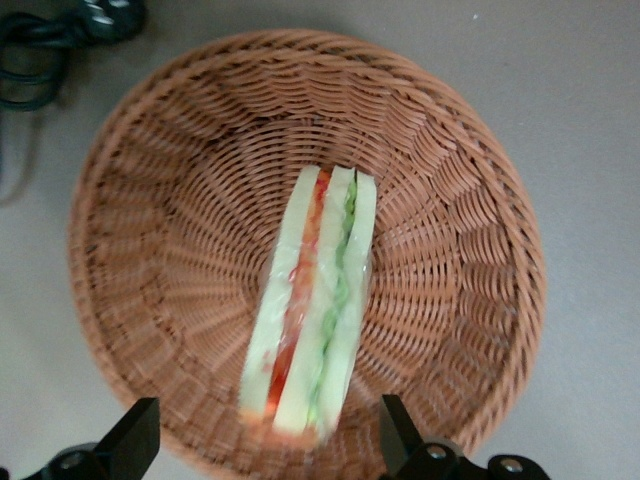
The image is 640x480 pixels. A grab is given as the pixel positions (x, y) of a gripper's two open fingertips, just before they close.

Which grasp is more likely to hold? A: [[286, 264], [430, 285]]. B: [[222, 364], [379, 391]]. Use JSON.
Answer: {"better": "B", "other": "finger_hits_object"}

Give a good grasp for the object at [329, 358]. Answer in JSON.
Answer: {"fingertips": [[227, 352], [376, 371]]}

